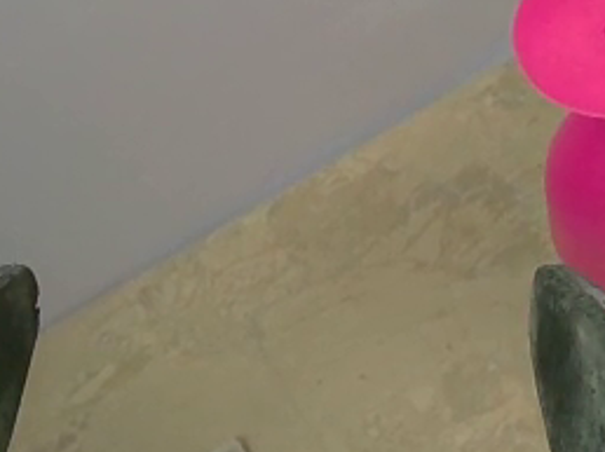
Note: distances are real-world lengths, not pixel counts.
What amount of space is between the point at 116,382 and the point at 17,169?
0.187 m

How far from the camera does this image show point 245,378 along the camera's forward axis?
696mm

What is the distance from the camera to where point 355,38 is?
2.309 feet

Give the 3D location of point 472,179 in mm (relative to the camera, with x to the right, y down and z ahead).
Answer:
(134, -37, 711)

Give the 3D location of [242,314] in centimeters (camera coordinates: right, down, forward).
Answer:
(-4.6, 6.8, 72.5)

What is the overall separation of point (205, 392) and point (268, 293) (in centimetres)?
8.8

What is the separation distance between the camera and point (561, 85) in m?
0.310

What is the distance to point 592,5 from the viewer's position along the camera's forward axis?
0.322 metres

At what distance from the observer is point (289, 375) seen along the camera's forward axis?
2.241 feet

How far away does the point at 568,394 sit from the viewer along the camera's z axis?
0.423 feet

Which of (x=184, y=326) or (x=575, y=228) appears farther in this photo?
(x=184, y=326)

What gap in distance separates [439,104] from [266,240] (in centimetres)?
18.4

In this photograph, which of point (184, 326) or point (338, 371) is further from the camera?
point (184, 326)

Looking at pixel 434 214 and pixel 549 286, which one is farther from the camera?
pixel 434 214

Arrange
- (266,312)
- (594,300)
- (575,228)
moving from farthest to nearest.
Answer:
(266,312), (575,228), (594,300)

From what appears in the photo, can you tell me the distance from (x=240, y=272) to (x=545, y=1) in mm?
455

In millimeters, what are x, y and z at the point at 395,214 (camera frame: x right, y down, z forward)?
(74, -10, 722)

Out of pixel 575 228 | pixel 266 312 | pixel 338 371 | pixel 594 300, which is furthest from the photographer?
pixel 266 312

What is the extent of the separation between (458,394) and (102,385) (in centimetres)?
28.6

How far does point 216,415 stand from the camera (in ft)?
2.258

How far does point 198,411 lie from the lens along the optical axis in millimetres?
696

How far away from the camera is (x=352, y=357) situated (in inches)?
26.46

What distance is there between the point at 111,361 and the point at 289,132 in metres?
0.233
